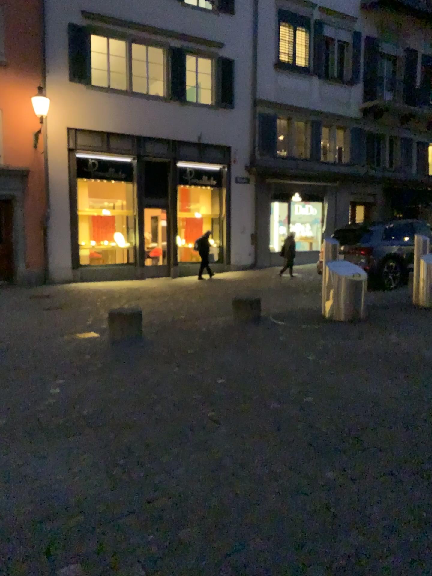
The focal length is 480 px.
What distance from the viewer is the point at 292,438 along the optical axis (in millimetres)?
3211

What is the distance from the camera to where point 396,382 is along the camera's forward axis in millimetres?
4312

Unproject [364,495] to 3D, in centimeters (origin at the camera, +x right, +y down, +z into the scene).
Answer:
(77, 109, 247)

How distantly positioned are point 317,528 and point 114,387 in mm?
2743

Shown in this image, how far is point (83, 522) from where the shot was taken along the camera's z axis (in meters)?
2.29

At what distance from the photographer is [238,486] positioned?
259 centimetres

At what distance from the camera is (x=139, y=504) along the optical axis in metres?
2.44

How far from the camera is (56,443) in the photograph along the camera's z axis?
10.6 feet

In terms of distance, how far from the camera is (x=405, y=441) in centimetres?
312

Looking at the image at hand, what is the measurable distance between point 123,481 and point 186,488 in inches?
14.5

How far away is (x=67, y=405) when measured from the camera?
13.2ft

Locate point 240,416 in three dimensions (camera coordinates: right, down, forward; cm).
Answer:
(20, 103, 368)

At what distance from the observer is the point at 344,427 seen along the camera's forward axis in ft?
11.1

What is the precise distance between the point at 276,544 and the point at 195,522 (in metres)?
0.40

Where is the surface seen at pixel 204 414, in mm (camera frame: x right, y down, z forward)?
(-81, 1032, 3758)
